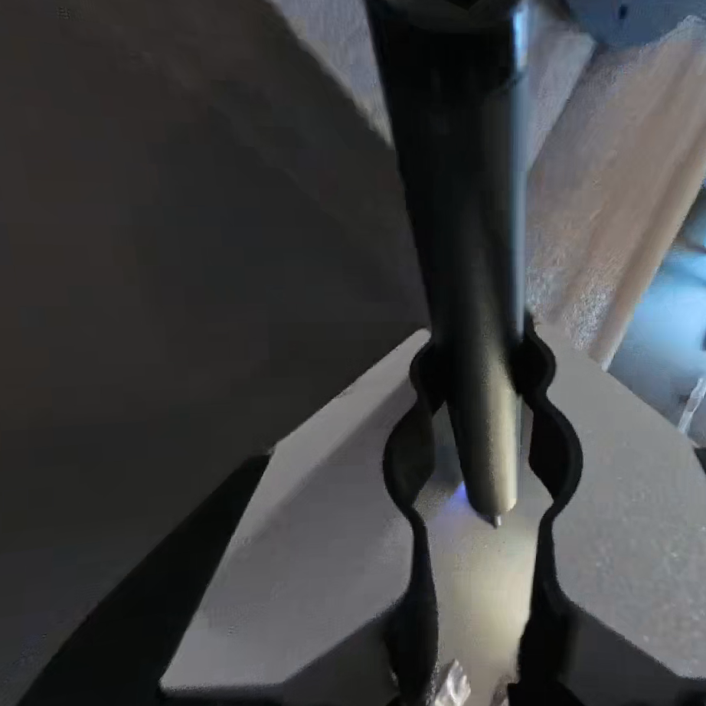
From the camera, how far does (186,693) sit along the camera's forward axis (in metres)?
0.07

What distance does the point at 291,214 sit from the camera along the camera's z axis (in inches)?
4.47

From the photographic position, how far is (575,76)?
15.0 cm

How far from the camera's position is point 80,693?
70mm

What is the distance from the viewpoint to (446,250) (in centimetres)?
8.2

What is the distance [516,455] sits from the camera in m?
0.14

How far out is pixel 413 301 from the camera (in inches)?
5.62

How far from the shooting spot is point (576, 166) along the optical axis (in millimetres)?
165

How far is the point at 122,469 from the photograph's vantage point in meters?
0.11
